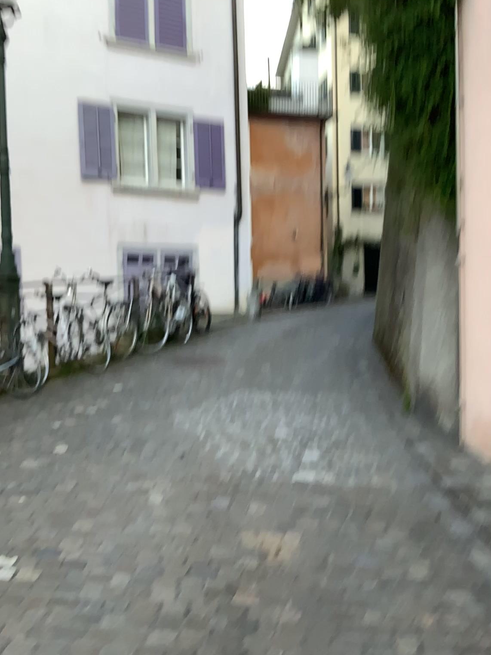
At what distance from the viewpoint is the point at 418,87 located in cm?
470

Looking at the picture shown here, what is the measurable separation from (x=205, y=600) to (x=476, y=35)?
3.51 meters

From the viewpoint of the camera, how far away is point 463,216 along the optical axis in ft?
13.9

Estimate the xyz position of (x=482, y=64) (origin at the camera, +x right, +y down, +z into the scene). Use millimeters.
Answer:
(1375, -1522, 4013)

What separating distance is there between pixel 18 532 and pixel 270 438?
2024 millimetres

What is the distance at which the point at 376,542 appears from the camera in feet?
10.4

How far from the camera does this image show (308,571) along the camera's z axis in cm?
288

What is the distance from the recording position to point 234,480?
13.0 feet

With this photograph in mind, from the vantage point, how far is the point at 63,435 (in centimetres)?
487

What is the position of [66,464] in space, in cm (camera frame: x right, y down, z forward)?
(-110, 84, 422)

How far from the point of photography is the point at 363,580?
281cm

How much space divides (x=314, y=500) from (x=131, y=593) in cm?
133

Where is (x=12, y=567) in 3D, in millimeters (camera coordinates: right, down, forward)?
(-962, 990, 2829)

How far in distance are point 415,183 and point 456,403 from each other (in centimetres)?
151

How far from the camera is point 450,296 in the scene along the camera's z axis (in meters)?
4.68

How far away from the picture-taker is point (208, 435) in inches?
192
